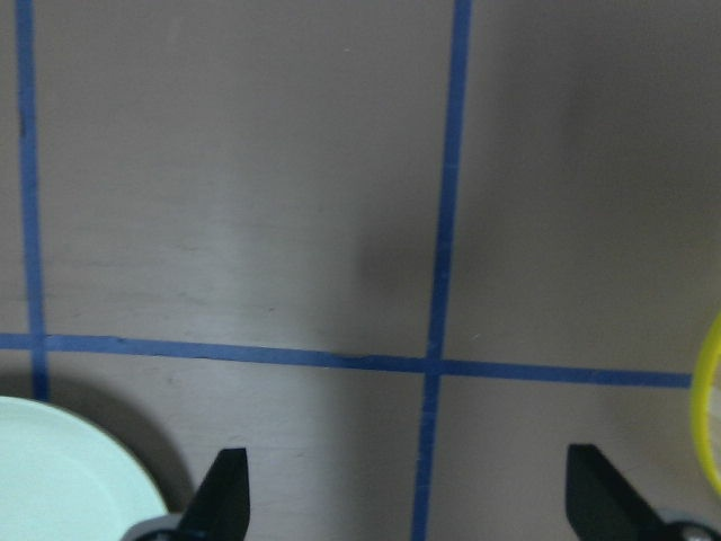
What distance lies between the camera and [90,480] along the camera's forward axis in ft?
1.07

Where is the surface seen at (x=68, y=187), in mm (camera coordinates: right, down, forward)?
(-172, -47, 301)

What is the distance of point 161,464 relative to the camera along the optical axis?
328 mm

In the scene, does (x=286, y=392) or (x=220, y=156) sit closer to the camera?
(x=220, y=156)

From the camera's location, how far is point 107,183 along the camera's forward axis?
0.987 ft

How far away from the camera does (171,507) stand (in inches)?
13.13

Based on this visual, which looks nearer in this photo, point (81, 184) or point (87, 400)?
point (81, 184)

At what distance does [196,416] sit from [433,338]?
0.15 m

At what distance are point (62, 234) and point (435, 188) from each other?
8.67 inches

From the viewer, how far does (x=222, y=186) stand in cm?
30.2

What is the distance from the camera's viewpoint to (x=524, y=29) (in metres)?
0.29

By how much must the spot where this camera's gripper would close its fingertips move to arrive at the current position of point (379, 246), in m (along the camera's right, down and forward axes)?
(-0.004, -0.072, 0.147)

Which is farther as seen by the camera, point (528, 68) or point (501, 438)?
point (501, 438)

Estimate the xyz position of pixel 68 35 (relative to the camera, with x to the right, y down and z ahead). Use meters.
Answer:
(-0.165, -0.130, 0.288)

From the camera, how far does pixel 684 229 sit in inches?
12.10

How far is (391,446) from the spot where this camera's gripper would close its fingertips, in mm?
176

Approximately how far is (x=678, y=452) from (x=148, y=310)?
342mm

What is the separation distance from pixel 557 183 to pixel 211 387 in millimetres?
241

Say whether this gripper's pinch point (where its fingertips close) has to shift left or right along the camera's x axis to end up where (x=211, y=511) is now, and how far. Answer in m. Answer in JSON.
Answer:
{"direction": "left", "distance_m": 0.046}

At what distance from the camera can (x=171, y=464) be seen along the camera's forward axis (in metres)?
0.33

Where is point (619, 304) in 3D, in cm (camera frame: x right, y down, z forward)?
(15.3, 2.1, 31.4)

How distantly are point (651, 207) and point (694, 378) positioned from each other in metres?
0.11

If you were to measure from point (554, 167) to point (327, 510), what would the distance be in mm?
254

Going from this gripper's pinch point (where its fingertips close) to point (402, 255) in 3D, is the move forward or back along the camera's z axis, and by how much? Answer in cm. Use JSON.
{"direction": "forward", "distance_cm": 14.8}

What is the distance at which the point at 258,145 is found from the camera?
0.30 meters
